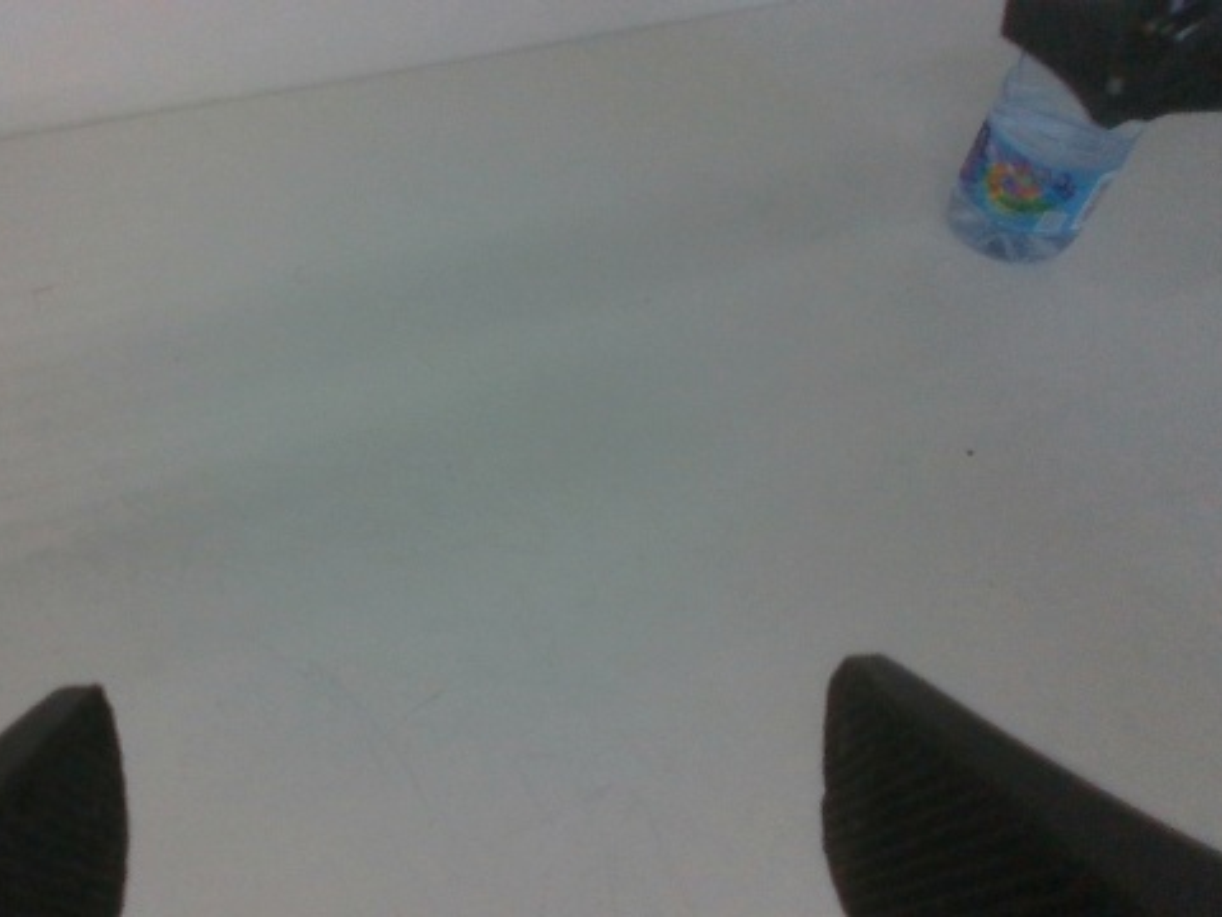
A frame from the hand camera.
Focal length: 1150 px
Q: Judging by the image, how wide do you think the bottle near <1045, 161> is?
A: about 0.062 m
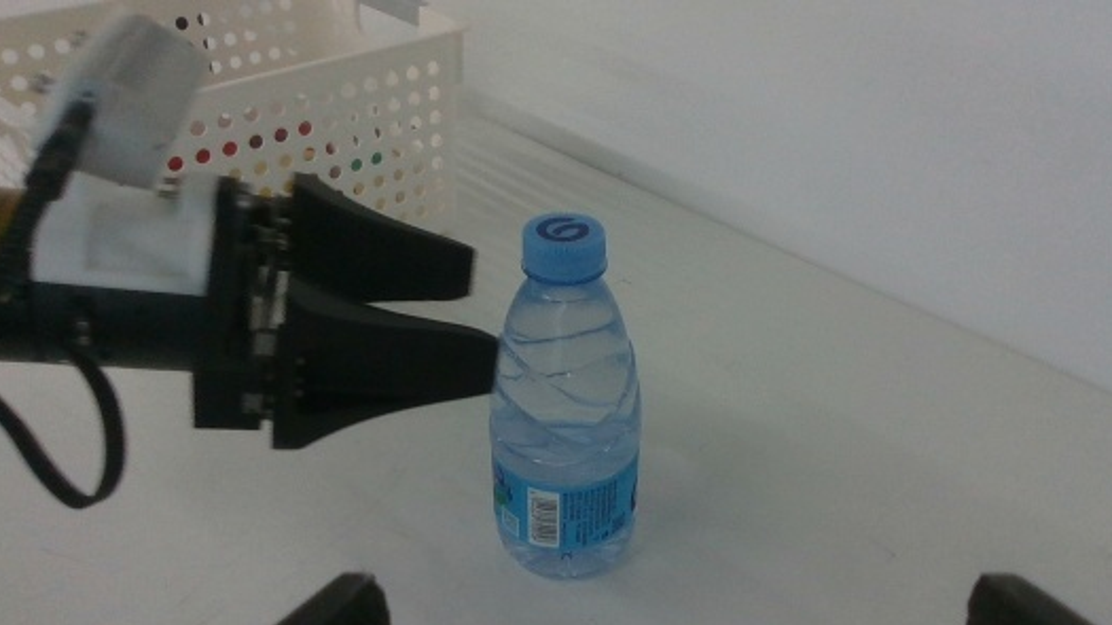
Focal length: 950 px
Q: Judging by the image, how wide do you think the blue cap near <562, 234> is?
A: about 0.029 m
